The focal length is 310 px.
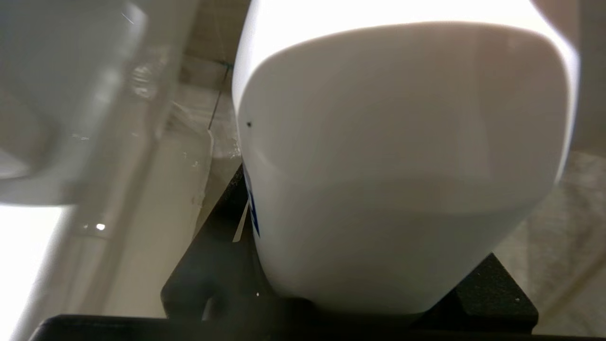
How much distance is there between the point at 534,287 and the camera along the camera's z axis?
563 mm

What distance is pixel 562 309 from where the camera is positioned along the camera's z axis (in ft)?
1.82

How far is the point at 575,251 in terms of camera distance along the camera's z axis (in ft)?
1.98

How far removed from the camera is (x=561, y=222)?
617 millimetres

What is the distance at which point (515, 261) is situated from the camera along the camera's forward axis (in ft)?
1.90

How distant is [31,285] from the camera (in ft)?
0.35

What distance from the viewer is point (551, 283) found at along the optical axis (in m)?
0.57

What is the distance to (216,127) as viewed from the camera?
1.894 feet

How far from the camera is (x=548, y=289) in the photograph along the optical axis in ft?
1.86
